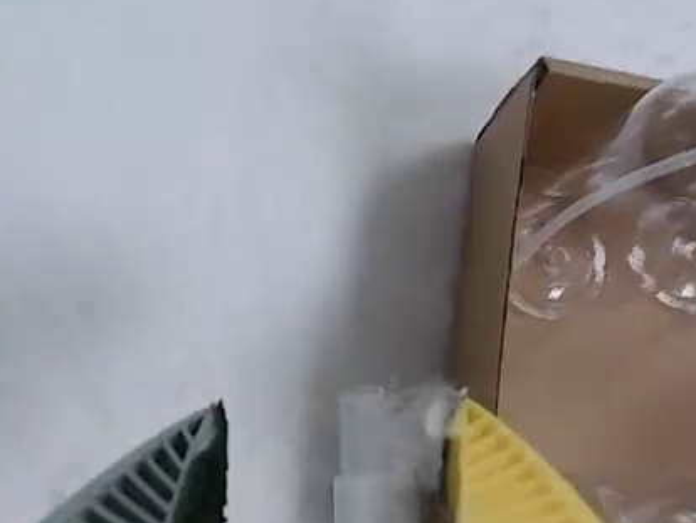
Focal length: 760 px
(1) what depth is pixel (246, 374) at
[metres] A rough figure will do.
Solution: 0.23
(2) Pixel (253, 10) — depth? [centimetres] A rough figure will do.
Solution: 24
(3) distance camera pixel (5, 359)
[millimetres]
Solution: 209
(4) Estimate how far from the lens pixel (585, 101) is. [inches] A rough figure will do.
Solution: 8
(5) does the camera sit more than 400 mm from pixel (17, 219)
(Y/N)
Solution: N
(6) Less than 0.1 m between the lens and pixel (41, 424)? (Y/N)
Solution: N
